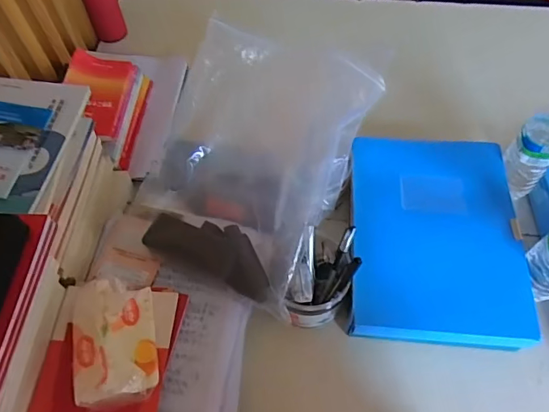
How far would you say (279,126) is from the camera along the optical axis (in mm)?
722

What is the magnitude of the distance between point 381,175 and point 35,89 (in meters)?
0.518

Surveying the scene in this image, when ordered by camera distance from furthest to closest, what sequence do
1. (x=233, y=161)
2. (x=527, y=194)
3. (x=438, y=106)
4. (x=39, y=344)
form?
(x=438, y=106) > (x=527, y=194) > (x=233, y=161) > (x=39, y=344)

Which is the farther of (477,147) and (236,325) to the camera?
(477,147)

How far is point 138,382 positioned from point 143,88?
21.93 inches

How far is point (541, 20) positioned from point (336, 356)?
89.6 centimetres

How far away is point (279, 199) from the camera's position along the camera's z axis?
0.663 metres

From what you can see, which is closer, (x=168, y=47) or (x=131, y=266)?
(x=131, y=266)

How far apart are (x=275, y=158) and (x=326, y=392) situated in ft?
1.186

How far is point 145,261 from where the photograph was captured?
66.5 cm

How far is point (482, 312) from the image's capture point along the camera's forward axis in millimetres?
611

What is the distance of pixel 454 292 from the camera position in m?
0.628

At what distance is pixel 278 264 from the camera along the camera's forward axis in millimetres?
648

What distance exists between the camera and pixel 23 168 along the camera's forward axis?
0.566 m

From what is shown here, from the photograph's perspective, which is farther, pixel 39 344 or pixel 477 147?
pixel 477 147

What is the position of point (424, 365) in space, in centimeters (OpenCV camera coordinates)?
(21.4, 22.8, 64.8)

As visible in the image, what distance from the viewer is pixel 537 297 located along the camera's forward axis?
0.685 metres

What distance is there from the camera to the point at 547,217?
2.333 ft

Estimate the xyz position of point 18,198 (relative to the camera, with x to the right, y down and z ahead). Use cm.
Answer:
(-30.9, -0.9, 54.9)

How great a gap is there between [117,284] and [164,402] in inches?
6.05

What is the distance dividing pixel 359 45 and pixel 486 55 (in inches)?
13.02

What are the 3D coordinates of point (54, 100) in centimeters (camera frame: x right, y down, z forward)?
(-30.2, -14.5, 62.5)

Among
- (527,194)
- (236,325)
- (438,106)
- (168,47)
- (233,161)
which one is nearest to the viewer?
(236,325)
